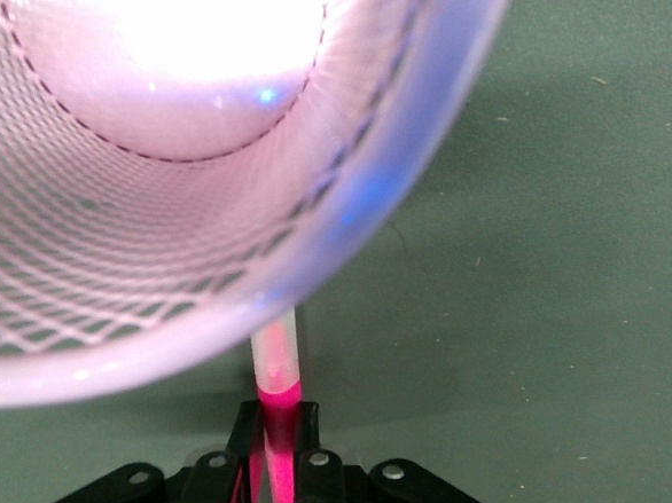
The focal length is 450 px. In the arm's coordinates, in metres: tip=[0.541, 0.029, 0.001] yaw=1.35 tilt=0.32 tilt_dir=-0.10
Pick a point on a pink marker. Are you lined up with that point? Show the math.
Pink marker: pixel (275, 343)
Going straight down, the gripper lands at: (280, 447)
Offset right in the image ≈ 0.000 m
Offset up in the image ≈ 0.044 m
Image right, in the arm's axes = (cos(yaw), sin(yaw)) = (cos(1.35), sin(1.35)) = (0.219, 0.976)
Image up, in the arm's axes = (-sin(yaw), cos(yaw)) = (-0.976, 0.219)
Move = offset right * image right + offset up * image up = 0.000 * (0.219, 0.976) + 0.044 * (-0.976, 0.219) = (-0.043, 0.010) m
Target = tip + move = (0.541, 0.029) + (-0.043, 0.010) = (0.498, 0.039) m
Distance to move = sqrt((-0.043)^2 + 0.010^2) = 0.044 m
Lined up (within 0.02 m)? 0.044 >= 0.02, so no
